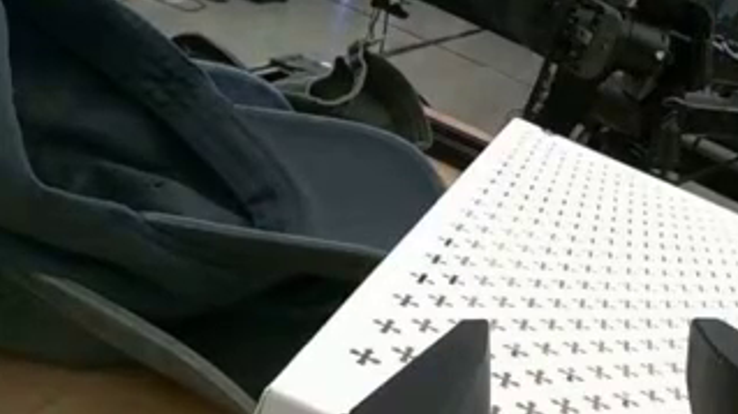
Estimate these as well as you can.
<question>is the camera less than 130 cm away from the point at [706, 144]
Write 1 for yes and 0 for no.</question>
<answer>1</answer>
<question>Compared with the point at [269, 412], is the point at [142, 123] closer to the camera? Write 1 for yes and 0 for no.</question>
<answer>0</answer>
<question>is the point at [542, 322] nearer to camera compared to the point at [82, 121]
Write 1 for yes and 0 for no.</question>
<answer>1</answer>
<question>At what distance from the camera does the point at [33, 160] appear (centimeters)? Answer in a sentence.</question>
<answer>Its depth is about 40.3 cm.</answer>
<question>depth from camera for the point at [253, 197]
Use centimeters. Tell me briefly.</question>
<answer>40.9 cm or so.</answer>
